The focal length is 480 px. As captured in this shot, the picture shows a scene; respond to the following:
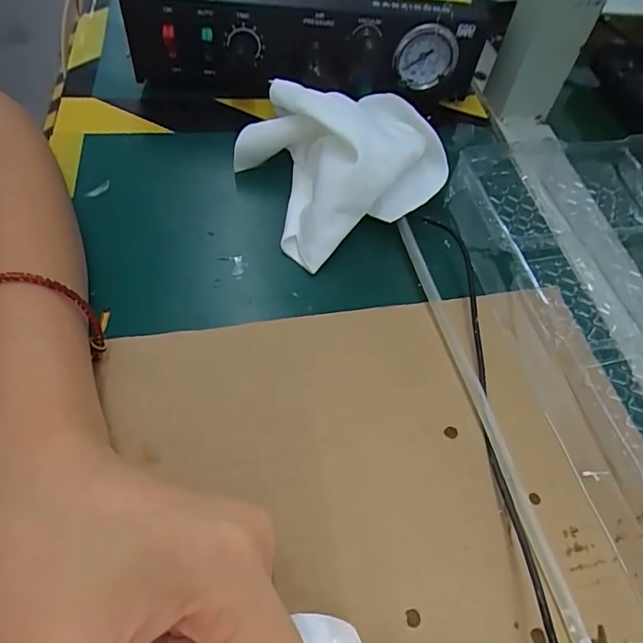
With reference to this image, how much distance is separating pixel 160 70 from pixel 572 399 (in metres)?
0.328

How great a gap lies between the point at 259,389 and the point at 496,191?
198mm

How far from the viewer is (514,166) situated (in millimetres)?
323

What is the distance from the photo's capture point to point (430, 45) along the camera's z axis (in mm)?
335

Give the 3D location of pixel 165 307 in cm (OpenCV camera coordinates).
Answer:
(-9.0, -0.8, 27.9)

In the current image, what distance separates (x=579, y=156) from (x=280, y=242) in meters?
0.218

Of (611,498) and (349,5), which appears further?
(349,5)

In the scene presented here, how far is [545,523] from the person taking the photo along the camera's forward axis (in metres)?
0.199

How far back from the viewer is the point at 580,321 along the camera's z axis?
253 millimetres

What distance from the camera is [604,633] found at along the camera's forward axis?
0.586 feet

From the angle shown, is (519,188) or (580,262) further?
(519,188)

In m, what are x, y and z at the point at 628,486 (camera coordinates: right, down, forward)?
(0.132, 0.071, 0.209)

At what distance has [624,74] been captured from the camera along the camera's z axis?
425 millimetres

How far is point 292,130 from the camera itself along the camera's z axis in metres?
0.292

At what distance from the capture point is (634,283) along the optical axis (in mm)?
278

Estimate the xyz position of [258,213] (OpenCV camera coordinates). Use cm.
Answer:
(-3.7, -6.3, 28.7)

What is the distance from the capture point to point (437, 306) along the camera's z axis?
254 millimetres

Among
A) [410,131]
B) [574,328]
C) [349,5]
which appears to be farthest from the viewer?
[349,5]

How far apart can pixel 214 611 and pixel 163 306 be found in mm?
194

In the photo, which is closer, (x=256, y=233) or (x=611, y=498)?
(x=611, y=498)

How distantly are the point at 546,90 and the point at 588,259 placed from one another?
141mm

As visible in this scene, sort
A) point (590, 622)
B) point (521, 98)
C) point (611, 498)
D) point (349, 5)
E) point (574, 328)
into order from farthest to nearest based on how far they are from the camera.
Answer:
point (521, 98)
point (349, 5)
point (574, 328)
point (611, 498)
point (590, 622)
